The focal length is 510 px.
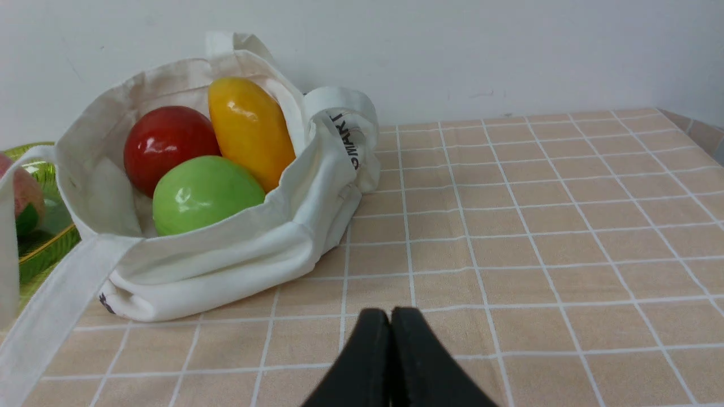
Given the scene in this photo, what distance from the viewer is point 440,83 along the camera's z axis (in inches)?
21.62

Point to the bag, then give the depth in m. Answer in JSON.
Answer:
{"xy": [237, 265], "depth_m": 0.320}

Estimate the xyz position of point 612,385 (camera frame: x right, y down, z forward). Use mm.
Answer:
(42, 29, 86)

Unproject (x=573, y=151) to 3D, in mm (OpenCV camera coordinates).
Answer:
(202, -55, 491)

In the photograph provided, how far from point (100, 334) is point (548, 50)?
0.476 meters

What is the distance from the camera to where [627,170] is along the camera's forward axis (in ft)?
1.511

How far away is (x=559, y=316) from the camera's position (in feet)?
1.031

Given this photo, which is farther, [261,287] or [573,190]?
[573,190]

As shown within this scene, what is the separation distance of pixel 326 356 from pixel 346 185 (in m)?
0.124

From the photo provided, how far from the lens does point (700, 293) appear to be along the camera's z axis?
0.331 meters

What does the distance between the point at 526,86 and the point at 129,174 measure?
1.319 ft

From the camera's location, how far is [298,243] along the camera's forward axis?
316 mm

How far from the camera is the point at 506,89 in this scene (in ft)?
1.813

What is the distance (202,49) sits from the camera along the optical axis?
51.7cm

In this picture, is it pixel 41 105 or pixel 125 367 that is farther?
pixel 41 105

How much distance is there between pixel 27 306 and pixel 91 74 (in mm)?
338

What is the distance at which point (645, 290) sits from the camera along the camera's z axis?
333mm

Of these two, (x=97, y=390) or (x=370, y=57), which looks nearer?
(x=97, y=390)
